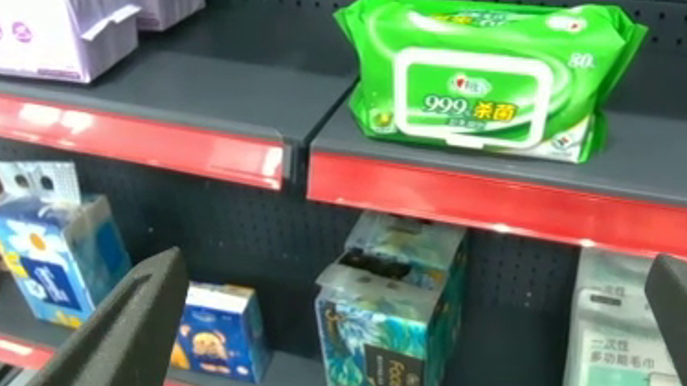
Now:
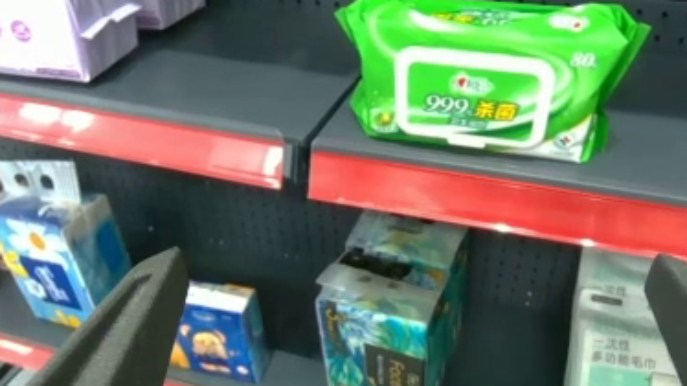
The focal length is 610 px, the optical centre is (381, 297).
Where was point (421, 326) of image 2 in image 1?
[421, 326]
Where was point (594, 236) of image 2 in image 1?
[592, 236]
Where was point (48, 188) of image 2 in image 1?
[48, 189]
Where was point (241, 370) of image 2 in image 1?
[241, 370]
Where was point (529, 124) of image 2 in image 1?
[528, 124]
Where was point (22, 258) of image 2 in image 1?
[23, 258]
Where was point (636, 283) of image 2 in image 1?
[635, 284]
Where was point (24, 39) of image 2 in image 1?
[25, 40]
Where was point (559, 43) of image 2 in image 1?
[557, 44]
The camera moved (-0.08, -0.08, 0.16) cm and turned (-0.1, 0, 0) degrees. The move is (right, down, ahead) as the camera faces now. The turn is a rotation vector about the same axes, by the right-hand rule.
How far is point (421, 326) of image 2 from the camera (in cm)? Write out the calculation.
Match in image 1: (421, 326)
Lens distortion: small
Without the rotation = (421, 326) rotated by (0.1, 0, 0) degrees = (421, 325)
Disparity in y = 325 - 326 = -1 px, too small to triangulate
Depth ≈ 63.9 cm
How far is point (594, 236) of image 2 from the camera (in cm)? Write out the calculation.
Match in image 1: (592, 236)
Lens distortion: small
Without the rotation = (592, 236) rotated by (0.1, 0, 0) degrees = (592, 235)
Disparity in x = 592 - 594 = -2 px, too small to triangulate
Depth ≈ 45.3 cm
